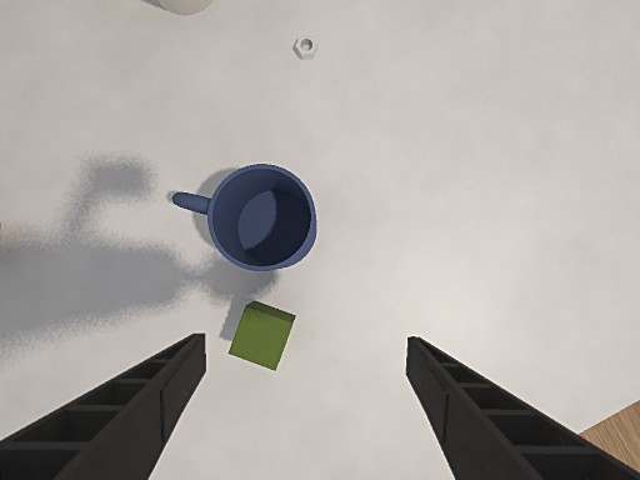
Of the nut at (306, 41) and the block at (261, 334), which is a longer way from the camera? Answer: The nut.
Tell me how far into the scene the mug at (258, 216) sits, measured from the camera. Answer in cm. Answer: Approx. 30.4cm.
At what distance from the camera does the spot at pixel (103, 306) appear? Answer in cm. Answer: Approx. 30.4cm.
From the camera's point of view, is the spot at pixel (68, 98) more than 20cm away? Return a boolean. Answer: True
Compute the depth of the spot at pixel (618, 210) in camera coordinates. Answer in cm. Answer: Approx. 30.7cm.
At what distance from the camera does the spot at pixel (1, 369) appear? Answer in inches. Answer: Approx. 11.9in.
